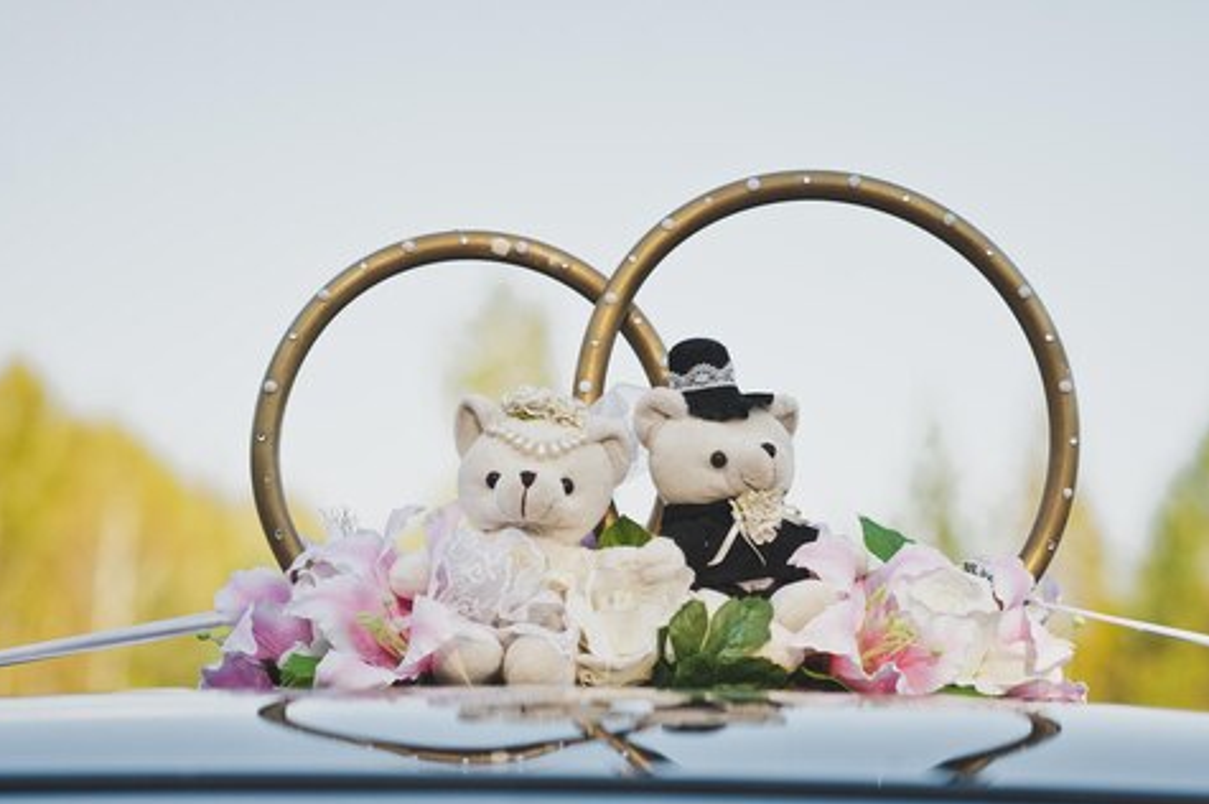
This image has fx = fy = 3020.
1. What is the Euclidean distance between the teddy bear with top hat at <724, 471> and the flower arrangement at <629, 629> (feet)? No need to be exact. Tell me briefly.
About 1 ft.
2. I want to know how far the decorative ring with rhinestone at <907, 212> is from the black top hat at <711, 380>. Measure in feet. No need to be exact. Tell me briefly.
Around 1 ft.
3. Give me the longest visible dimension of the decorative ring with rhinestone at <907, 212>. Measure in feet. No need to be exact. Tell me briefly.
Roughly 1 ft at its longest.
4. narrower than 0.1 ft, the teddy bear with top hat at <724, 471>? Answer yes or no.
no
